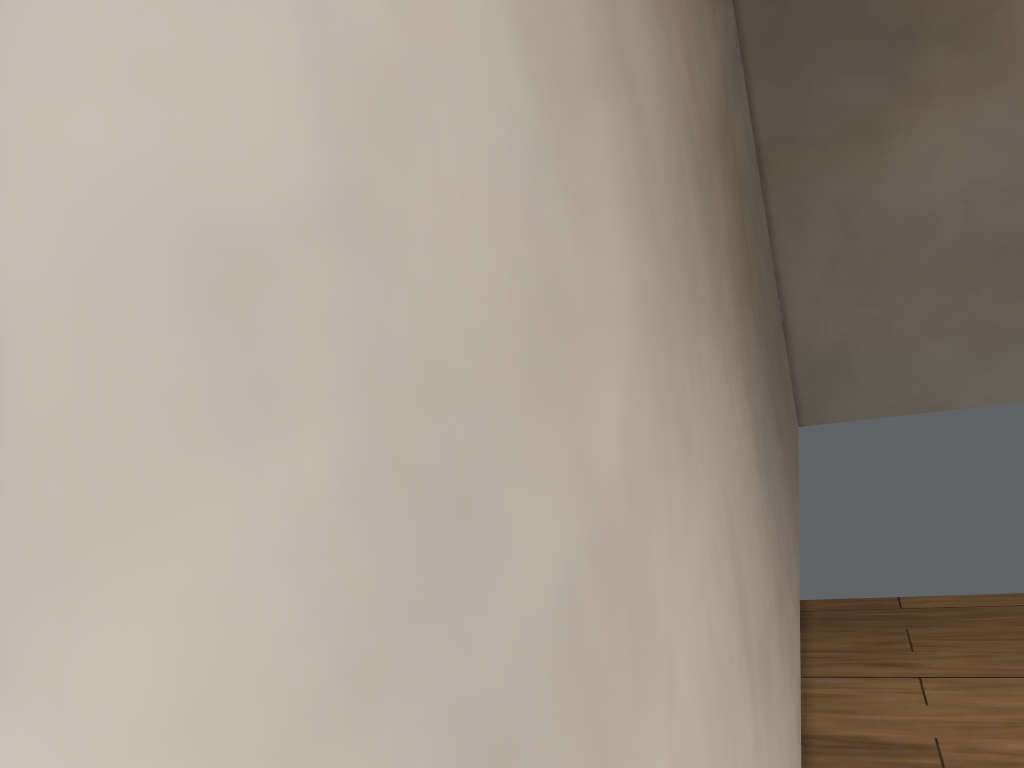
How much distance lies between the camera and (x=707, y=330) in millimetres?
1324

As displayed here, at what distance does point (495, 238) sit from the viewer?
46.2 centimetres

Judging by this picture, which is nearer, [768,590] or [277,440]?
[277,440]

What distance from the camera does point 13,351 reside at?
0.575ft

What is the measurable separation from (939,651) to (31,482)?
247.6cm

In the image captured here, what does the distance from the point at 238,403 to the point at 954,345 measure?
484.2 cm

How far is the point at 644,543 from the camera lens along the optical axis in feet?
2.297

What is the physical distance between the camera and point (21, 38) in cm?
18.8

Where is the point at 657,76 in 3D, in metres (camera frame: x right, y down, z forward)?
(0.223, -0.472, 1.188)

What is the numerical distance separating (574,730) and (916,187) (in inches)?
179.04

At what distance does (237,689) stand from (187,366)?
0.094 m

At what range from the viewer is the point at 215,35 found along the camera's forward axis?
0.833 feet

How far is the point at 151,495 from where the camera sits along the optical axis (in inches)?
8.07

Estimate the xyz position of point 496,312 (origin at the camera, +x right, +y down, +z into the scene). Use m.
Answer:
(-0.009, -0.041, 0.447)

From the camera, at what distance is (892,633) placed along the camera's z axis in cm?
229.1

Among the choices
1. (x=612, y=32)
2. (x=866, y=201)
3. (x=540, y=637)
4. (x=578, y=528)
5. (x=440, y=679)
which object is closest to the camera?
(x=440, y=679)

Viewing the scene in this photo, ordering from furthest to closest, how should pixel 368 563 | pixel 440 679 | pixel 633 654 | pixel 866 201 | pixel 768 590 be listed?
1. pixel 866 201
2. pixel 768 590
3. pixel 633 654
4. pixel 440 679
5. pixel 368 563

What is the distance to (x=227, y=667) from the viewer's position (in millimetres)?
221

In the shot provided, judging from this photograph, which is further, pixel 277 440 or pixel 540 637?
pixel 540 637

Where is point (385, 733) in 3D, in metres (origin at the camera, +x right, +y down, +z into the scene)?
(-0.047, 0.130, 0.288)

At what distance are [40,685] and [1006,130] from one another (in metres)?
4.930

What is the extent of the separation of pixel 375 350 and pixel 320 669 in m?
0.125

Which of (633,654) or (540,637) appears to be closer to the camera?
(540,637)
